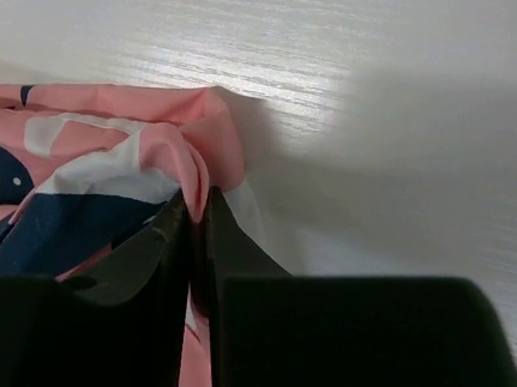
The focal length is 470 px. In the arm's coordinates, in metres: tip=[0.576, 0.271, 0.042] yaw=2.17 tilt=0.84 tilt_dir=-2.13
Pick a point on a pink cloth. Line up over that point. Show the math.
Pink cloth: pixel (197, 158)
Spot straight below the gripper: (223, 185)
Gap right in the picture ~ 0.002 m
Gap up in the picture ~ 0.013 m
Picture right, in the arm's axes = (cos(yaw), sin(yaw)) = (cos(2.17), sin(2.17)) = (-0.564, 0.826)
Picture up, in the arm's axes = (-sin(yaw), cos(yaw)) = (-0.826, -0.564)
Move = gap right * picture right + gap up * picture up = 0.002 * (-0.564, 0.826) + 0.013 * (-0.826, -0.564) = (-0.012, -0.006) m
Target = tip + move = (0.576, 0.271) + (-0.012, -0.006) = (0.564, 0.265) m
Distance to move = sqrt((-0.012)**2 + (-0.006)**2) = 0.013 m
Lined up before the move (within 0.02 m)? 0.013 < 0.02, so yes
